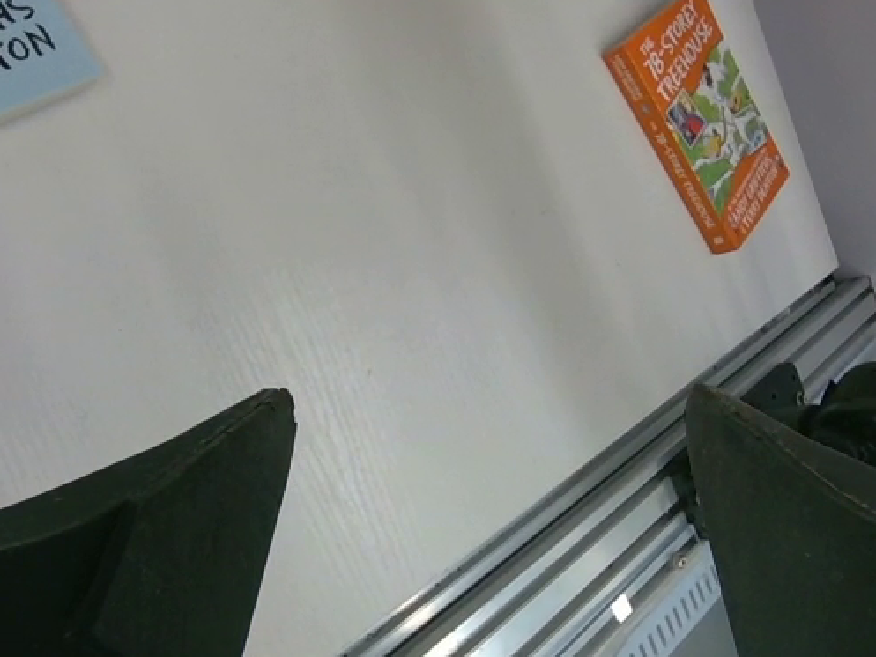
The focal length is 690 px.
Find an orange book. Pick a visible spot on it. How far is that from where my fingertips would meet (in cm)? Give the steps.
Where the fingertips would meet: pixel (487, 405), depth ≈ 14.9 cm
Orange book: pixel (675, 69), depth ≈ 56.6 cm
Ahead = object depth - fingertip depth = 56.6 - 14.9 = 41.7 cm
Right of the fingertips ≈ 15.8 cm
Down from the fingertips ≈ -22.3 cm
Distance = √(ahead² + right² + down²) = √(41.7² + 15.8² + (-22.3)²) = 49.9 cm
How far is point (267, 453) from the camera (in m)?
0.133
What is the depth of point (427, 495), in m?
0.404
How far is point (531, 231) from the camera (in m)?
0.479
